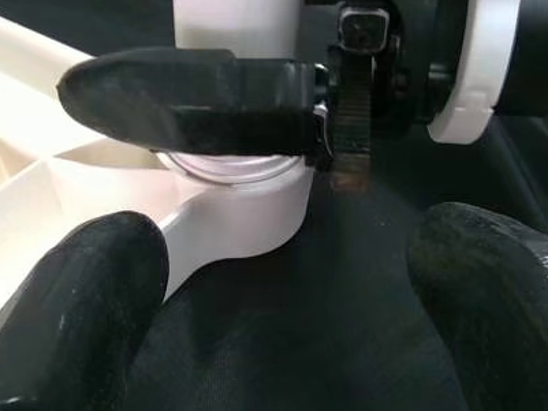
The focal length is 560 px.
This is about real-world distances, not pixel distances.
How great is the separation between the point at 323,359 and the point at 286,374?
0.040 feet

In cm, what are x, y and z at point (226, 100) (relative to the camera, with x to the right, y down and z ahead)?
(-1.1, -2.4, 12.5)

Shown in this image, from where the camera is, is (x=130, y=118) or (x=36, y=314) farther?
(x=130, y=118)

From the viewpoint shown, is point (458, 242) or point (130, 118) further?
point (130, 118)

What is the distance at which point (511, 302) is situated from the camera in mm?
70

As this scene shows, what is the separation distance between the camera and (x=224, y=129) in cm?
12.9

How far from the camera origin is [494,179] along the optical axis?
212 millimetres

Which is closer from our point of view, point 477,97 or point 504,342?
point 504,342

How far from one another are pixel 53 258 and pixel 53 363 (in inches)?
0.77

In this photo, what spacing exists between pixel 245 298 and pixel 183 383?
1.30 inches

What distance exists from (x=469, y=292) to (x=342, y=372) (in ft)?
0.282

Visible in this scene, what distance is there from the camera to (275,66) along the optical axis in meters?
0.126

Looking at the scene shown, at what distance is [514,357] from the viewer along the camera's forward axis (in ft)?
0.227

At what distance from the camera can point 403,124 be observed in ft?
0.473

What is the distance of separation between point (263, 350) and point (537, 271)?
0.103m

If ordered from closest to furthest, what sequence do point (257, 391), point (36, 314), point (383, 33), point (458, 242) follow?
point (36, 314)
point (458, 242)
point (383, 33)
point (257, 391)

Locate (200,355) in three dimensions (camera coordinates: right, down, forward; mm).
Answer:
(-21, 43, 157)

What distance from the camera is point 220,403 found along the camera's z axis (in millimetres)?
147

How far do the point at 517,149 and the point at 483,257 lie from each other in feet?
0.521

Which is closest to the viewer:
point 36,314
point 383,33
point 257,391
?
point 36,314

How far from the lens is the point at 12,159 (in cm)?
17.3

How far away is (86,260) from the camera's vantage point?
7.4cm

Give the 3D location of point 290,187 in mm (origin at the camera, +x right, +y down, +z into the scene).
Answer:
(5, -5, 165)
